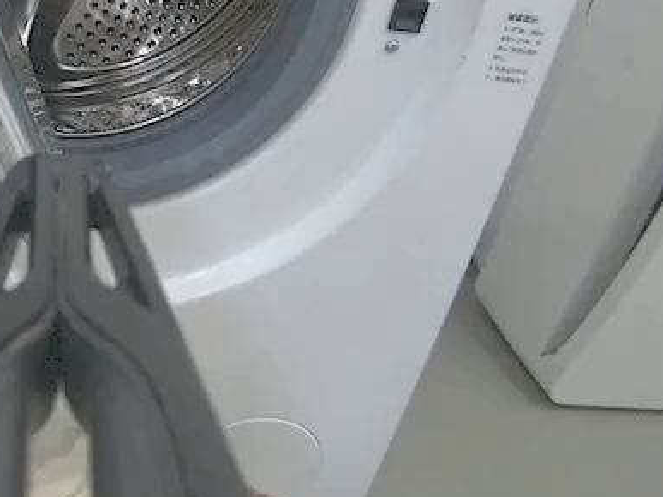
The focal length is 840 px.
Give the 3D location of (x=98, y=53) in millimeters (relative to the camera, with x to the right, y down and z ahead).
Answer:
(-242, -204, 855)

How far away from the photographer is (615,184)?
0.979m

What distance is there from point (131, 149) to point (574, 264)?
0.610 m

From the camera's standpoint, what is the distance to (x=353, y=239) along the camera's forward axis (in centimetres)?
63.2

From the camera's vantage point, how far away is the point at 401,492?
905 mm

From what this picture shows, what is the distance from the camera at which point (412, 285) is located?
0.673 meters

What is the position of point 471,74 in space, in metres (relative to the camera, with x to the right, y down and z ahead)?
(0.087, -0.113, 0.579)

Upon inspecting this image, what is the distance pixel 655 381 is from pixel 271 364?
0.572 m

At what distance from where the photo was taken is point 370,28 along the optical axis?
1.840 feet

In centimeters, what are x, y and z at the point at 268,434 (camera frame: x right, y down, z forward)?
(-5.6, 15.2, 72.3)

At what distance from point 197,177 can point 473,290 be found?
0.722 metres

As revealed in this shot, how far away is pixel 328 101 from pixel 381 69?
4.0cm

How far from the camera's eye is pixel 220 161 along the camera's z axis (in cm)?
58.5

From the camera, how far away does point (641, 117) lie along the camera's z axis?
94.5cm

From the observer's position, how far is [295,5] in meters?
0.554

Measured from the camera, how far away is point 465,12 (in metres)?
0.568
